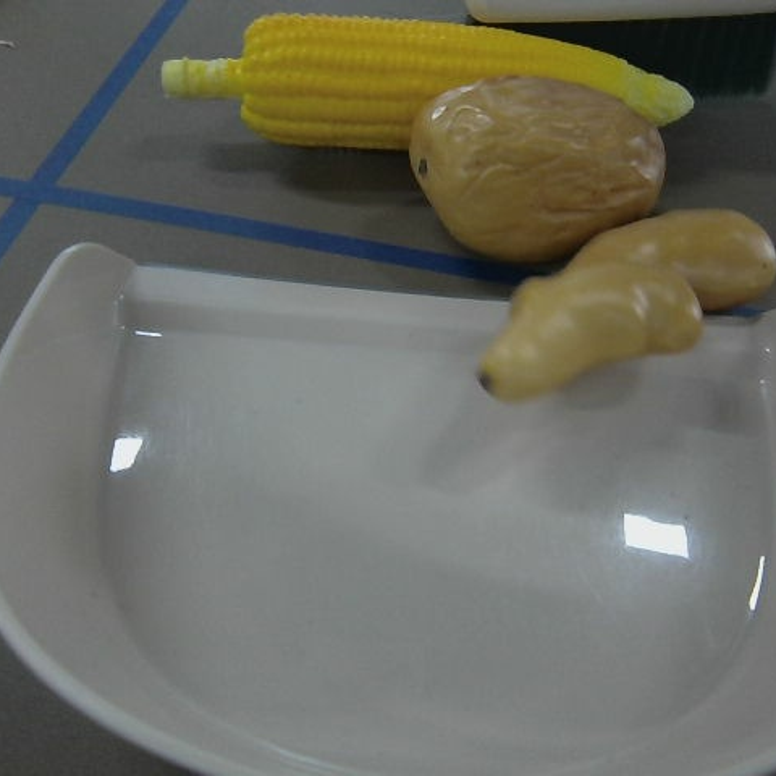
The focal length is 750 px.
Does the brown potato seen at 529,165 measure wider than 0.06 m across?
Yes.
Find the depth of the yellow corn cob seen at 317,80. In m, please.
About 0.277 m.
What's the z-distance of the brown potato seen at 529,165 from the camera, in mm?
It's roughly 255 mm from the lens.
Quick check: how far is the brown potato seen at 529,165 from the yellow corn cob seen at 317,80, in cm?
Roughly 8.7 cm in a straight line.
